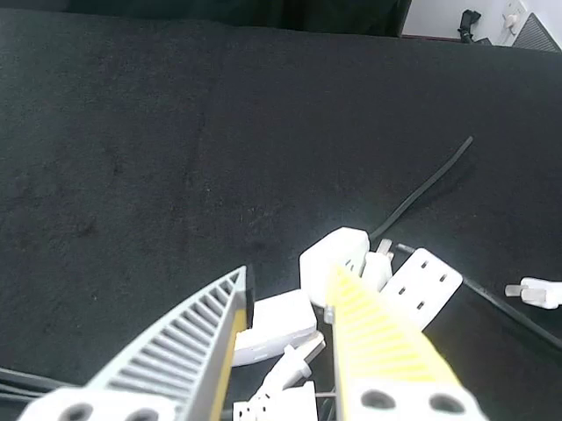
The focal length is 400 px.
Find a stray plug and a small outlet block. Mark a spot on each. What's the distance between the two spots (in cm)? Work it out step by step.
Stray plug: pixel (294, 358), depth ≈ 19.7 cm
Small outlet block: pixel (274, 324), depth ≈ 19.7 cm
Gap in the image plane ≈ 1.9 cm
Depth gap = 19.7 - 19.7 = 0.0 cm
Total distance = sqrt(gap in the image plane^2 + depth gap^2) = sqrt(1.9^2 + 0.0^2) = 1.9 cm
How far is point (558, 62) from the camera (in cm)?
39.4
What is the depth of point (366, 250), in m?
0.236
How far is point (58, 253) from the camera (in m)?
0.245
